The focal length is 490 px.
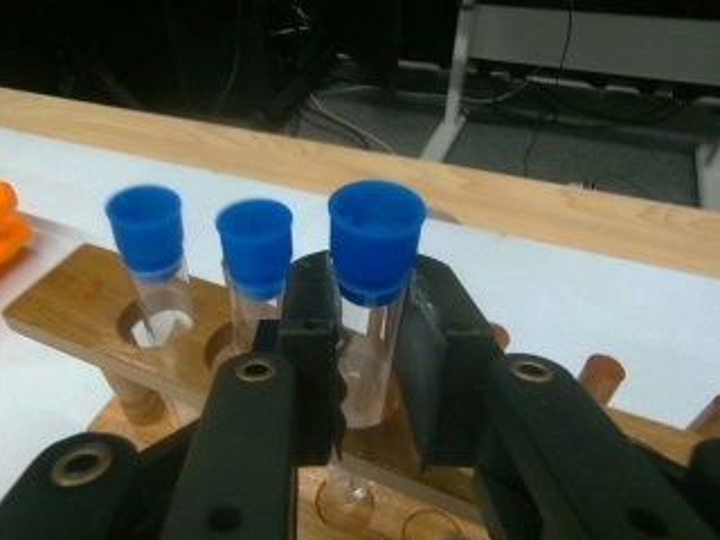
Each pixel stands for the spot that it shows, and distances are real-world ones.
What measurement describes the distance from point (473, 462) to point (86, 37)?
5.298ft

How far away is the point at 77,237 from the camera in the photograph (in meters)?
0.291

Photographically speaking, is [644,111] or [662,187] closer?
[662,187]

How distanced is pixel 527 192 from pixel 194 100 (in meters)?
1.353

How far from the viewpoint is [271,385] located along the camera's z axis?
0.211ft

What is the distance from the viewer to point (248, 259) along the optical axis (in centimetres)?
10.1

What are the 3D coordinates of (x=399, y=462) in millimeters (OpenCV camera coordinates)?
(7, 36, 92)

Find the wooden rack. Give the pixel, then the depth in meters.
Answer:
(77, 298), 0.138 meters

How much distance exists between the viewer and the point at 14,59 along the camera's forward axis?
4.046 ft

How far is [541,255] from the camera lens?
0.933ft

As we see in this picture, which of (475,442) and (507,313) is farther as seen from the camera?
(507,313)

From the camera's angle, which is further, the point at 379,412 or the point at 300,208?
the point at 300,208

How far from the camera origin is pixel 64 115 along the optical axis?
45.4 cm

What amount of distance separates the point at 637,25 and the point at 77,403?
5.223 ft

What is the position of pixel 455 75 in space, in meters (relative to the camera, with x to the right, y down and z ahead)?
(0.292, -0.601, 1.538)

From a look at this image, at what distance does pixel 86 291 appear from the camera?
140 millimetres

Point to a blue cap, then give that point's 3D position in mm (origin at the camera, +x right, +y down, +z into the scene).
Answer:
(372,293), at (2, 3, 73)

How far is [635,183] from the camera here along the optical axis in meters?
1.473

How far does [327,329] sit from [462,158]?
156.1 centimetres
